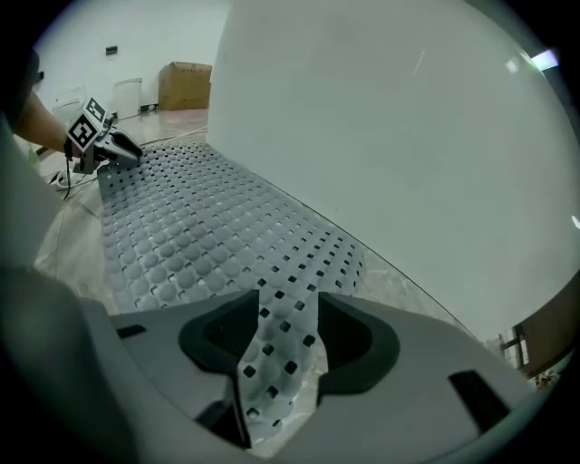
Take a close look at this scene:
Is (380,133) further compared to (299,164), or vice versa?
(299,164)

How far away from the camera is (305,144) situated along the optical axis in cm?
26.2

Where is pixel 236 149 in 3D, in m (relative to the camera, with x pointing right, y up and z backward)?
(-0.155, 0.229, -0.356)

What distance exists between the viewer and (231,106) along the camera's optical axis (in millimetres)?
293

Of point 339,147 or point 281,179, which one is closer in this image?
point 339,147

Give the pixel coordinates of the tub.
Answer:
(409, 136)

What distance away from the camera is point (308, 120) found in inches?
9.15

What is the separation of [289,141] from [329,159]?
0.10 m

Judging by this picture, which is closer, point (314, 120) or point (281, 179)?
point (314, 120)

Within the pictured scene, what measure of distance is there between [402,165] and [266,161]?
0.981 ft

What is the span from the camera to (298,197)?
0.34 meters

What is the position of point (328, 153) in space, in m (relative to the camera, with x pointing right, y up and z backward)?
(0.077, 0.149, -0.249)

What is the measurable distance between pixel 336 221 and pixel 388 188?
13.4cm

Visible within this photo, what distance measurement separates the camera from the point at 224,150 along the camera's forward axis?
38.3 cm

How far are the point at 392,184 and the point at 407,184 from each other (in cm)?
2.7

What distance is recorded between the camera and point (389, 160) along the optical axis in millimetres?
197

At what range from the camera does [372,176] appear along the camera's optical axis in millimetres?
226

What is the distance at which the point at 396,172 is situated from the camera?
0.653ft
